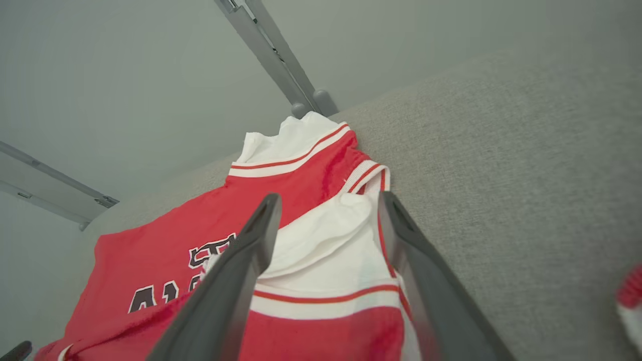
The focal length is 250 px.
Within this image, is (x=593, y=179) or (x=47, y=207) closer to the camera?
(x=593, y=179)

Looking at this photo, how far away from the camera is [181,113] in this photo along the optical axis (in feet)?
2.188

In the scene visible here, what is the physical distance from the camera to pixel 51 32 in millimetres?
499

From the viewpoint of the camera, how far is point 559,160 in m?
0.151

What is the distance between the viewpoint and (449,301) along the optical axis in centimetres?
6.2

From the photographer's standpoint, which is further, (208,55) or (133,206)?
(208,55)

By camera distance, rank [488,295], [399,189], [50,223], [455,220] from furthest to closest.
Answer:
[50,223], [399,189], [455,220], [488,295]

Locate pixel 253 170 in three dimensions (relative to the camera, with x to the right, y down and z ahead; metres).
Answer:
(-0.078, -0.012, 0.284)

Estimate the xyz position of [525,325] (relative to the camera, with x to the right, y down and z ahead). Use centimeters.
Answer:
(9.8, 7.0, 11.5)

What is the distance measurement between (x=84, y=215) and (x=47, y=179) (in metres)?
0.186

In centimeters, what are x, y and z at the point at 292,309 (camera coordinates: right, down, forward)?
(-1.9, 8.8, 16.7)

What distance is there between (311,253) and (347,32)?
1.556 feet

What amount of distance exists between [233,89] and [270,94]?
88 millimetres

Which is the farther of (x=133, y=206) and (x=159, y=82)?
(x=159, y=82)

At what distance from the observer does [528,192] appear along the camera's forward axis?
14.8 centimetres

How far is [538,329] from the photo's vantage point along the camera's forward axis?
0.112 metres

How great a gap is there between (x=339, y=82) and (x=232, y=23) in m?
0.256

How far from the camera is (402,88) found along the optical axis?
0.287 meters

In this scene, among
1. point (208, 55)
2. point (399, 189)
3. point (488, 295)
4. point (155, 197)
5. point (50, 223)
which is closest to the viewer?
point (488, 295)

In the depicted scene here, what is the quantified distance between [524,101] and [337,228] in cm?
17.8

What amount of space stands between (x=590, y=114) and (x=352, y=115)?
0.201 meters

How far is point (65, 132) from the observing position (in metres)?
0.744

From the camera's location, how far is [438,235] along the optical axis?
0.157m
